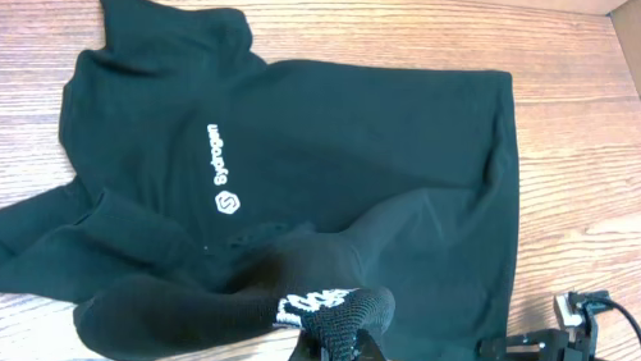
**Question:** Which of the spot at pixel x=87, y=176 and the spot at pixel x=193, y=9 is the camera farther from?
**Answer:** The spot at pixel x=193, y=9.

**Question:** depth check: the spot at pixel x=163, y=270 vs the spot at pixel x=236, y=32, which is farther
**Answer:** The spot at pixel x=236, y=32.

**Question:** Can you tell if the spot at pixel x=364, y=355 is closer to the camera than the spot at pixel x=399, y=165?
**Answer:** Yep.

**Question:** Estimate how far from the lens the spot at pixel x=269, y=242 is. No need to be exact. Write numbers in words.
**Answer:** Four hundred twenty millimetres.

